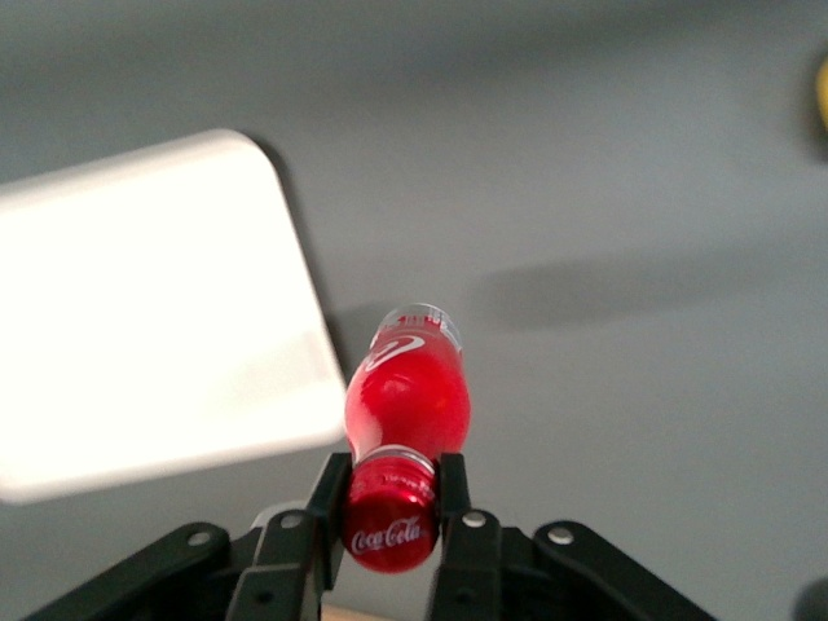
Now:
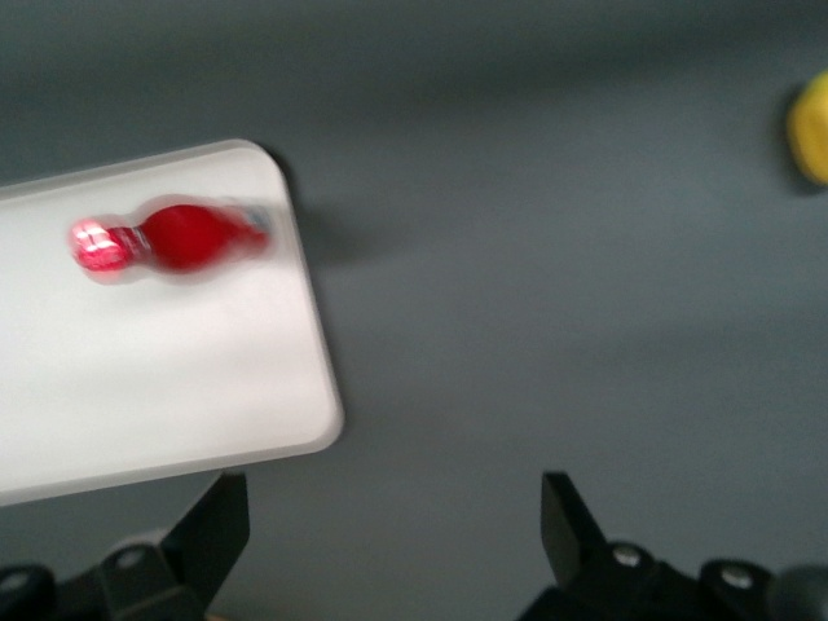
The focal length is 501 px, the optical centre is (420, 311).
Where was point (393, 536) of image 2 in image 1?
hidden
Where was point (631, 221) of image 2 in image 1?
[647, 199]
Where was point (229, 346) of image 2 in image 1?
[237, 342]
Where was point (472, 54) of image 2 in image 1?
[477, 23]
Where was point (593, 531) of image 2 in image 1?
on the gripper
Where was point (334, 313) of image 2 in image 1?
[341, 305]
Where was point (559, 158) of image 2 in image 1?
[572, 135]
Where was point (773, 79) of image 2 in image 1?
[807, 36]
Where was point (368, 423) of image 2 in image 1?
hidden
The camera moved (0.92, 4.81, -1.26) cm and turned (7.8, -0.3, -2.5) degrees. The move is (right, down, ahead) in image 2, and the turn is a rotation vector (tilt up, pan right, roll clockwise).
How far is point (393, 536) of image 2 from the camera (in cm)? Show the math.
In image 1: hidden, so can't triangulate
Estimated depth ~ 48.0 cm
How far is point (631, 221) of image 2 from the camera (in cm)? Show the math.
In image 1: (647, 199)
Lens distortion: small
Corrected for the turn = (647, 199) rotated by (-7.8, 0.3, 2.5) degrees = (649, 279)
Parallax in y = 279 - 221 = 58 px
Pixels from centre = 279 - 311 = -32 px
Depth = (focal length * move down - pixels from centre * move ahead) / parallax = (501 * 4.81 - (-32) * (-1.26)) / 58 = (2409.81 - 40.32) / 58 = 2369.49 / 58 = 40.9 cm
